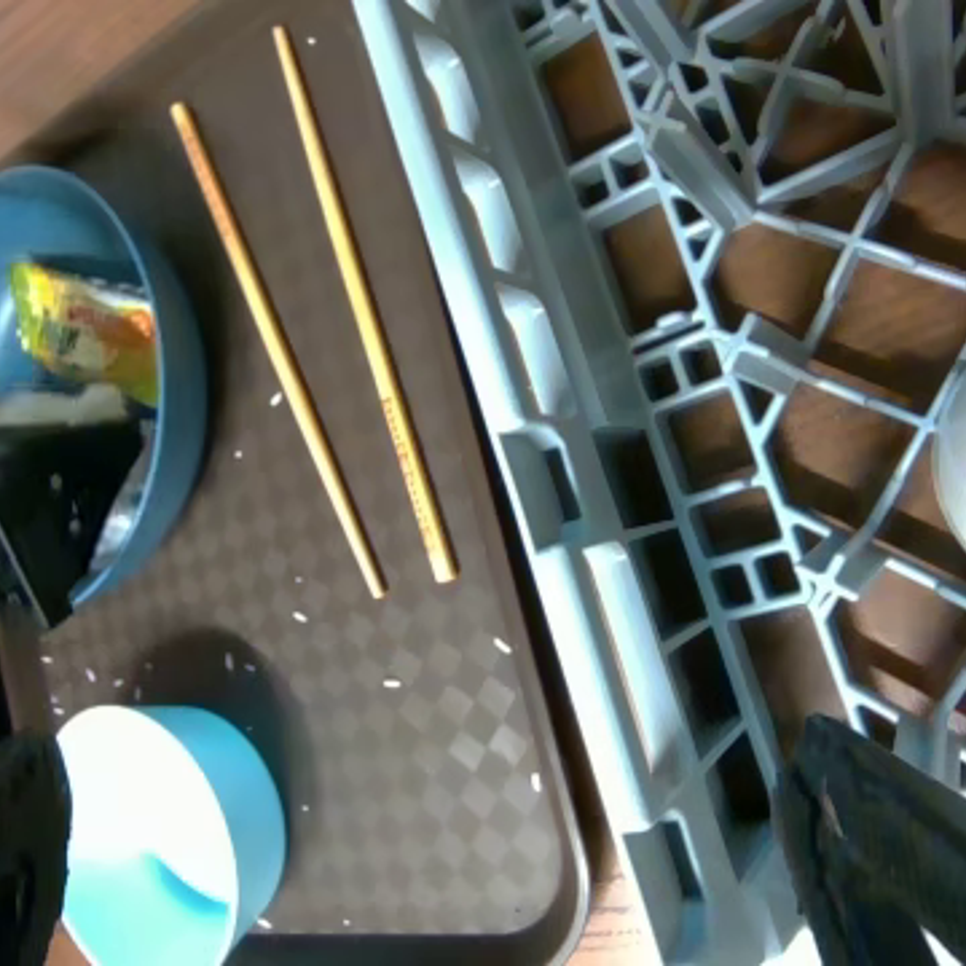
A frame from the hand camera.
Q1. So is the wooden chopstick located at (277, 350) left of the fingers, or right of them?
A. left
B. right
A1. A.

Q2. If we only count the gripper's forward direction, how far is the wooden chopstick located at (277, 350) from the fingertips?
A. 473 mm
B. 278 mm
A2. B.

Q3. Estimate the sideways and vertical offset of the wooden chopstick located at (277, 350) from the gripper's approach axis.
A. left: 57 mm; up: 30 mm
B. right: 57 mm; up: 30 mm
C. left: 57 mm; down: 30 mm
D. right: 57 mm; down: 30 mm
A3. C.

